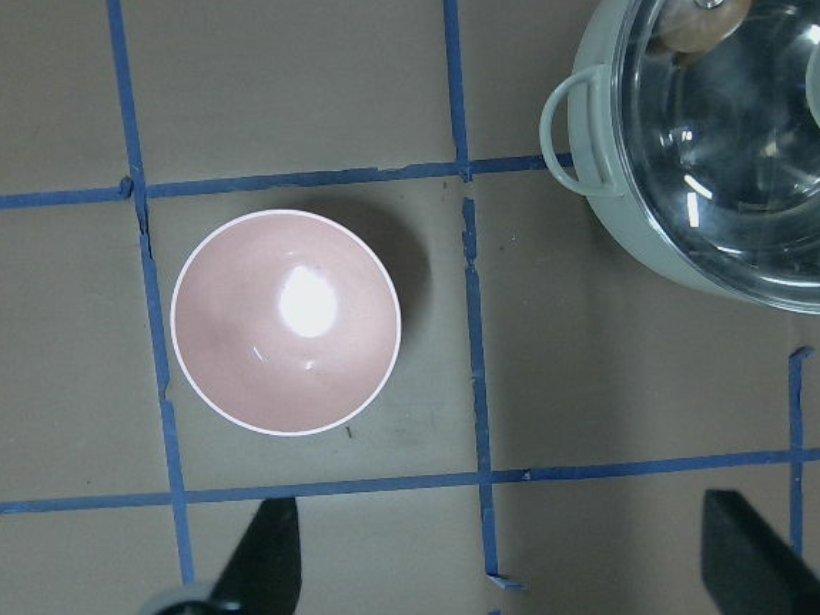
Measured against the claw, the pot at pixel (655, 236) lies right.
Measured against the claw, the egg at pixel (686, 19) lies right.
Along the tool axis, the pot at pixel (655, 236) sits beyond the tool tip by 21.1 centimeters.
Depth-wise, along the approach, the egg at pixel (686, 19) lies in front of the fingers by 26.0 centimeters.
Looking through the wrist camera, the vertical separation between the gripper's forward line and the pot at pixel (655, 236) is 5.5 centimeters up.
